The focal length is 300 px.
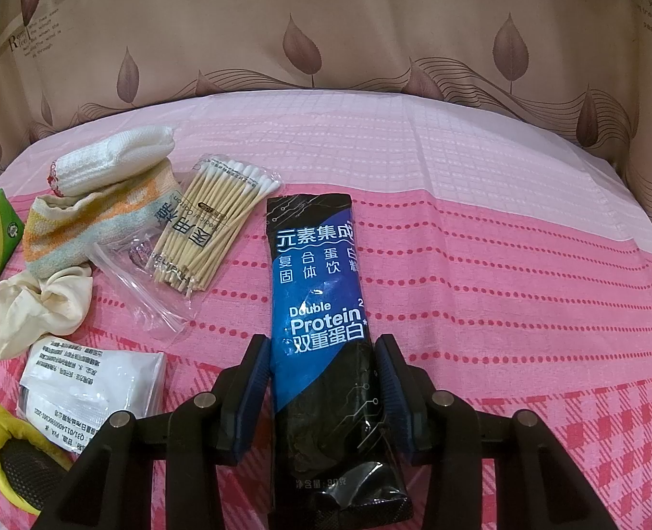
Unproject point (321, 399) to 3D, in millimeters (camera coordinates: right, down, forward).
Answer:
(-1, 46, 95)

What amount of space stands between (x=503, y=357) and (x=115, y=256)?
0.211 m

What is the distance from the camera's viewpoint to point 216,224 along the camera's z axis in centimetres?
15.8

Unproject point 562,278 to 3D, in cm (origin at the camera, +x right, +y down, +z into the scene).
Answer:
(15.4, 0.9, 14.7)

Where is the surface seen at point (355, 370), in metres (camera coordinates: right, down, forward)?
(0.011, 0.038, 0.101)

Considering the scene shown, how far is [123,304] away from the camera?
0.136 meters

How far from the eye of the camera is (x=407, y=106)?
0.957ft

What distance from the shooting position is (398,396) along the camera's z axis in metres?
0.079

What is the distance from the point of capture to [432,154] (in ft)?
0.750

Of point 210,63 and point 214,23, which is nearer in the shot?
point 214,23

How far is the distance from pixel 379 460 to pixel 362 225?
0.418ft

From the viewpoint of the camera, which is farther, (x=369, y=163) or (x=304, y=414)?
(x=369, y=163)

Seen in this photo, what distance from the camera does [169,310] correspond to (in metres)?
0.135

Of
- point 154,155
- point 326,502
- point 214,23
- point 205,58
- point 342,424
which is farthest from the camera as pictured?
point 205,58

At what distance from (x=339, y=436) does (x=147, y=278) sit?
4.97 inches

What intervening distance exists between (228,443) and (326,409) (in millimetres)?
40

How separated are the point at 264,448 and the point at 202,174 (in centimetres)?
16.1

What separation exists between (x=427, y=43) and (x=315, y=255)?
305 mm

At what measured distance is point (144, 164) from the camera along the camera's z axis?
5.75 inches

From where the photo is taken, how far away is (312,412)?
0.092 m

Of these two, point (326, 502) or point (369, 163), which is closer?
point (326, 502)

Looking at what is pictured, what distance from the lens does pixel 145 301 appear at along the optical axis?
0.136m

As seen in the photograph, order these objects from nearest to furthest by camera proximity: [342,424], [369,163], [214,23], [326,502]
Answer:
[326,502], [342,424], [369,163], [214,23]
